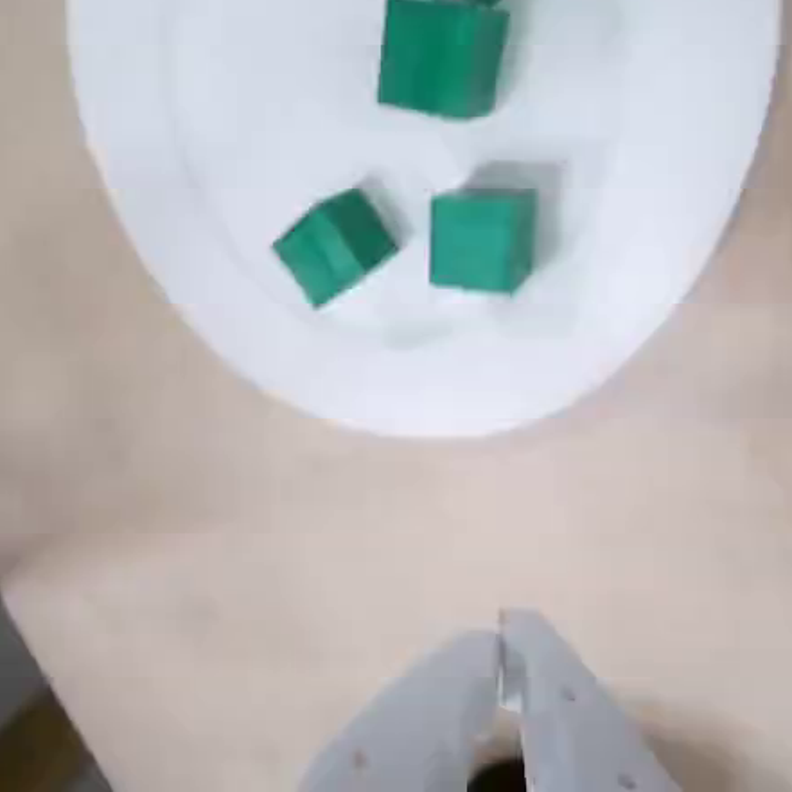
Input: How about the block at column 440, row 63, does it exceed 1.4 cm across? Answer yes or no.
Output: Yes.
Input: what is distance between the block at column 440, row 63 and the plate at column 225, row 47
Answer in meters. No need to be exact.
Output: 0.07 m.
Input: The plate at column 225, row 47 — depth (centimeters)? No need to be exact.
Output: 18 cm.
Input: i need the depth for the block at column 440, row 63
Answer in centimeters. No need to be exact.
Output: 15 cm.
